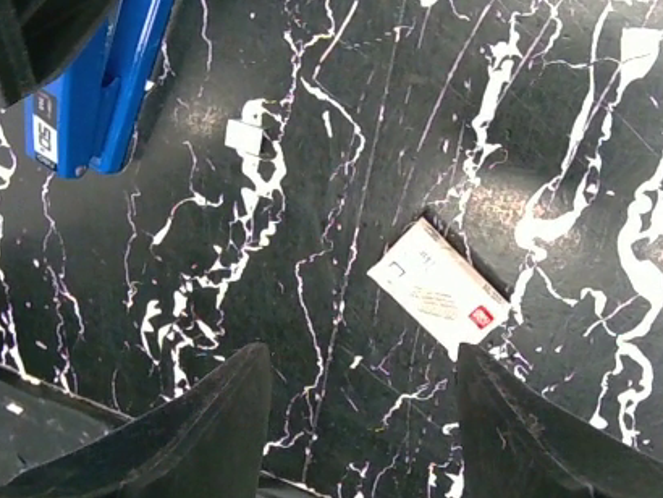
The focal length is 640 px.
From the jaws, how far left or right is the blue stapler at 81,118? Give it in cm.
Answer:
left 12.4 cm
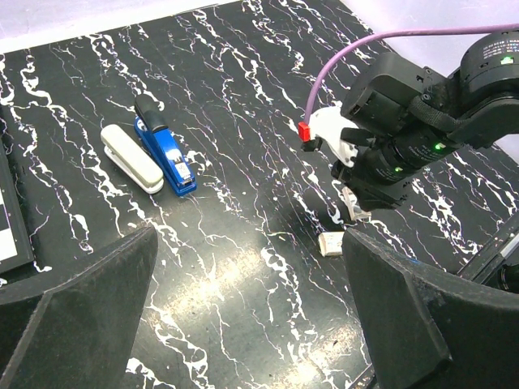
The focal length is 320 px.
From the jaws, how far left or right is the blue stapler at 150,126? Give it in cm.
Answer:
left 14.4 cm
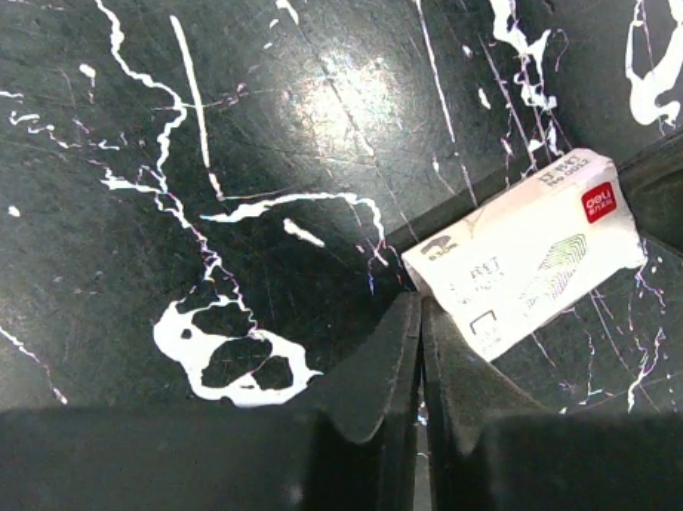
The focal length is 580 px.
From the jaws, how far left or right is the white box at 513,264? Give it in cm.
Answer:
right 2.2 cm
